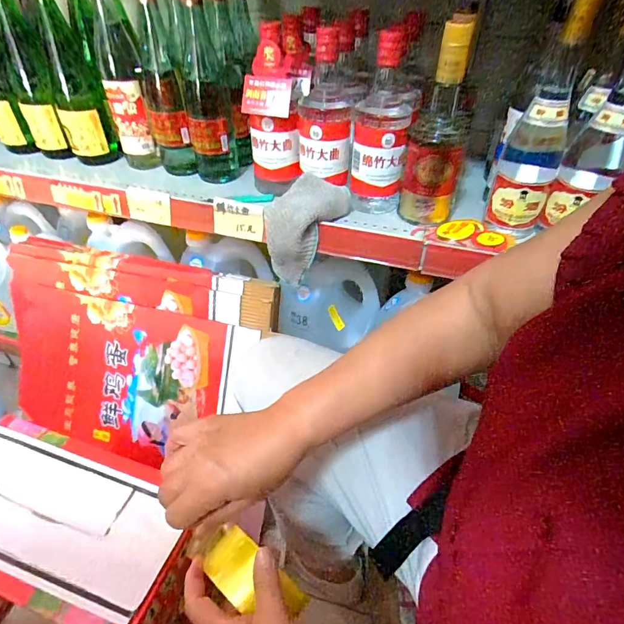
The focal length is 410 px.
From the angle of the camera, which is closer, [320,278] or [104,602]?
[104,602]

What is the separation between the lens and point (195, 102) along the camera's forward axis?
27.01 inches

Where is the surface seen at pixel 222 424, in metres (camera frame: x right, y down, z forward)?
(-0.078, 0.099, 0.358)

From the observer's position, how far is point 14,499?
44.0cm

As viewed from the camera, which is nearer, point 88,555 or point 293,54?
point 88,555

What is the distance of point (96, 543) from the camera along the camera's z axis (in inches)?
16.04

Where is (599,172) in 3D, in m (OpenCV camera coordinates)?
(0.389, -0.188, 0.547)

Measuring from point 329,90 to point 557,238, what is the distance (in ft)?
1.410

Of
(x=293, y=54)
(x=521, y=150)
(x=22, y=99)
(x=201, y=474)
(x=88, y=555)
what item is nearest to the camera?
(x=201, y=474)

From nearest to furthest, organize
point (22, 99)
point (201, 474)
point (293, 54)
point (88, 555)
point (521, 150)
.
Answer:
point (201, 474) → point (88, 555) → point (521, 150) → point (293, 54) → point (22, 99)

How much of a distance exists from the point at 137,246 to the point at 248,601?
66.0 centimetres

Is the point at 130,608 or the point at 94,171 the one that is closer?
the point at 130,608

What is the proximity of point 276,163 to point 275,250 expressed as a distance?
14.5 cm

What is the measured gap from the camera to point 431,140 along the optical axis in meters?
0.536

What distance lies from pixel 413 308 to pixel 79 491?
40.3cm

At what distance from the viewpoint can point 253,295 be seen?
691 millimetres

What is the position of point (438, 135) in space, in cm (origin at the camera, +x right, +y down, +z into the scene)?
(16.4, -22.8, 53.4)

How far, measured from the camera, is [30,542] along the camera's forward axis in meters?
0.408

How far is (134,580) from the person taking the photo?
0.381 m

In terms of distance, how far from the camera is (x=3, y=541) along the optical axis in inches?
16.08

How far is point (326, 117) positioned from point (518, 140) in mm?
268

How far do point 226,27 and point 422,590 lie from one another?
781 millimetres

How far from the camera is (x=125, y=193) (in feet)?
2.138
